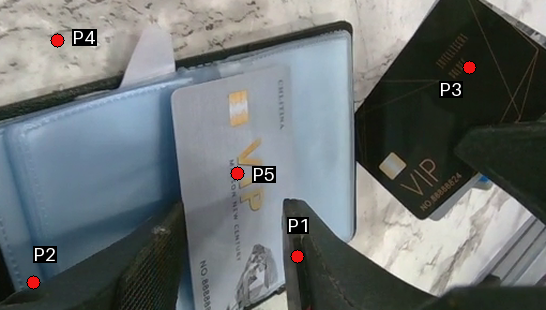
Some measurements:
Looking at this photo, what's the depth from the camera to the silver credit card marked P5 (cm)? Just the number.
15.8
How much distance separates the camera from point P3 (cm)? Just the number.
17.1
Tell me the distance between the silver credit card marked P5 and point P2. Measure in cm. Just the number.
7.0
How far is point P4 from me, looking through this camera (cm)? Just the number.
11.8
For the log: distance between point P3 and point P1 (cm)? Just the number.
10.5
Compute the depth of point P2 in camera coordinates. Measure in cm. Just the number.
11.4
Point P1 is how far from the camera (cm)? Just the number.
11.0
